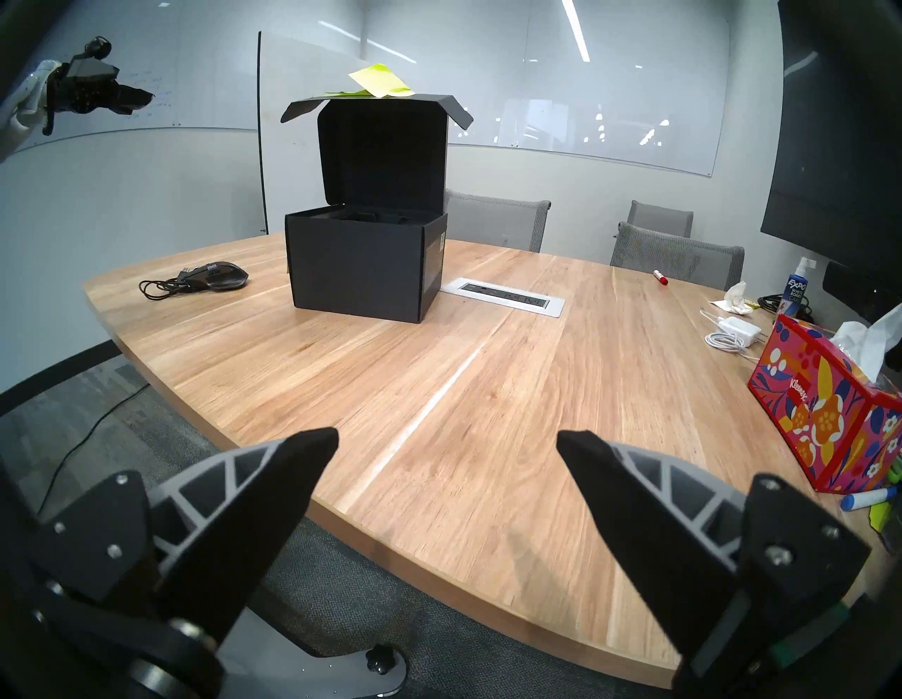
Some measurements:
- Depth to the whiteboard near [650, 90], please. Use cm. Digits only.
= 207.9
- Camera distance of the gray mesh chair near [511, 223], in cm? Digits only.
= 125.7
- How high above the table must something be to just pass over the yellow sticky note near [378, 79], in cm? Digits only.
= 37.6
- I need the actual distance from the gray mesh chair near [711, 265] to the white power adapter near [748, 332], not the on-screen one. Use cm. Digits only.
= 60.5
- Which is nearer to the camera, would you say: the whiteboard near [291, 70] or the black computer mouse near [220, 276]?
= black computer mouse
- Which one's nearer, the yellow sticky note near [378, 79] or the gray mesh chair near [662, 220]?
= yellow sticky note
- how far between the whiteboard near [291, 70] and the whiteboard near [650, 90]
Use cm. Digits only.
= 247.1
